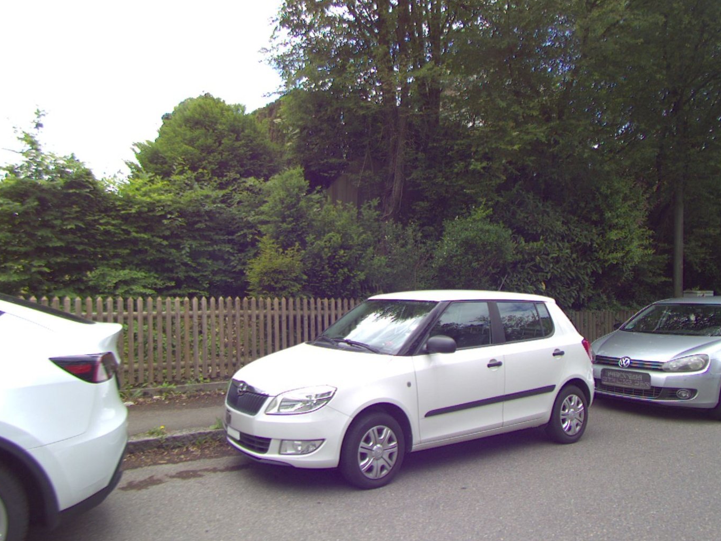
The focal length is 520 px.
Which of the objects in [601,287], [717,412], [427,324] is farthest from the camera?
[601,287]

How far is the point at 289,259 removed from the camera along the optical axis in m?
7.36

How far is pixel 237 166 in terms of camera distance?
947cm

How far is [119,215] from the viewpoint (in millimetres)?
7578

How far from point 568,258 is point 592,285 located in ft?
2.40

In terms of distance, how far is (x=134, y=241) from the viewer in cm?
749

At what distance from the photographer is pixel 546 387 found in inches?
205

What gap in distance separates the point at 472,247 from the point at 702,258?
9589mm

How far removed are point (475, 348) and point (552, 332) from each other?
1.18 meters

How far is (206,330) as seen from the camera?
24.0ft

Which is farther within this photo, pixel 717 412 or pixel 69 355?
pixel 717 412

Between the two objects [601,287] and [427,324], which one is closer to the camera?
[427,324]

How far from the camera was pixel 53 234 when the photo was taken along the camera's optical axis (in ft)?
22.4

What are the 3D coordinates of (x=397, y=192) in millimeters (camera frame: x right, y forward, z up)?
(708, 10357, 1459)

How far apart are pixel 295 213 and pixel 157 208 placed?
2.07 meters

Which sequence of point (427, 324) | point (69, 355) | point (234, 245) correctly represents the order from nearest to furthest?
point (69, 355), point (427, 324), point (234, 245)

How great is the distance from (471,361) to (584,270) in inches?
291

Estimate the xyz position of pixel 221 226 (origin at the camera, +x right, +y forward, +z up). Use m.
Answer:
(-2.43, 9.01, 0.73)

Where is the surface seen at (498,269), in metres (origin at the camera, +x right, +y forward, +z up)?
(2.61, 10.20, 0.01)

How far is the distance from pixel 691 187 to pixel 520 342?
9.19 meters

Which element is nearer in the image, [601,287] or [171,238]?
[171,238]

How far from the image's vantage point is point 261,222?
8.67 m

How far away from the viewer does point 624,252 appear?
10.9 m
